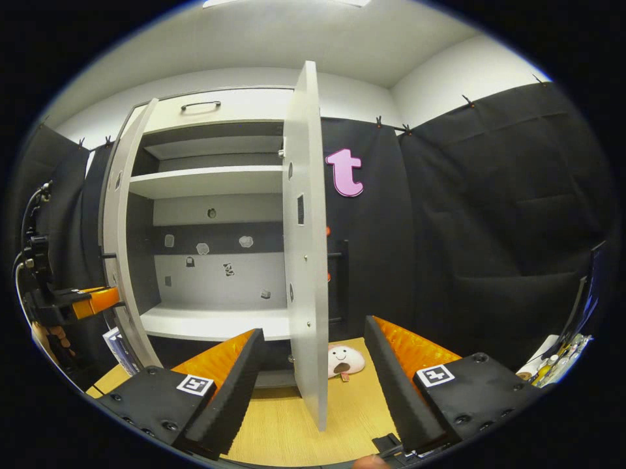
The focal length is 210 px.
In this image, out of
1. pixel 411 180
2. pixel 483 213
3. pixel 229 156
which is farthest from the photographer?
pixel 229 156

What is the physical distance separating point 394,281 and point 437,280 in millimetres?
119

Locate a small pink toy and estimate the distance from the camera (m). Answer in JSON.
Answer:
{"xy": [344, 360], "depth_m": 0.261}

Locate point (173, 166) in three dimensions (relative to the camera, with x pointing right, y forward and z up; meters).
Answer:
(-0.576, 0.685, 0.327)

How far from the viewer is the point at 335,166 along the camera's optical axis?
1.391ft

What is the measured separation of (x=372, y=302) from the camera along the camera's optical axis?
42.6 cm

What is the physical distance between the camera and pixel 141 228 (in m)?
0.61

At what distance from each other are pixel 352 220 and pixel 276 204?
570 mm

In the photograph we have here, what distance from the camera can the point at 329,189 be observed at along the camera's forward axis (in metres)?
0.42

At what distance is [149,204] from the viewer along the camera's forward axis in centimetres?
67.3

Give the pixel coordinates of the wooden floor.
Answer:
[281, 430]

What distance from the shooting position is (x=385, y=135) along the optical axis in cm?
45.7

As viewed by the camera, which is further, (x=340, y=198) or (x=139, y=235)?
(x=139, y=235)

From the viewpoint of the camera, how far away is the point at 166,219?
758 mm

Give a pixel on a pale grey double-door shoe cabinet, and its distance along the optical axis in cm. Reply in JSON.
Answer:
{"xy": [208, 182], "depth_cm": 57.3}

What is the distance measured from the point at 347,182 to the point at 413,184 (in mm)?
191

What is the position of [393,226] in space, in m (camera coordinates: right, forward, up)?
(0.181, 0.444, 0.021)

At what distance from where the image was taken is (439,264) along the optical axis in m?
0.43

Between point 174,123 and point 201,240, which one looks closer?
point 174,123

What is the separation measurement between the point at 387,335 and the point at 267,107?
0.64 meters
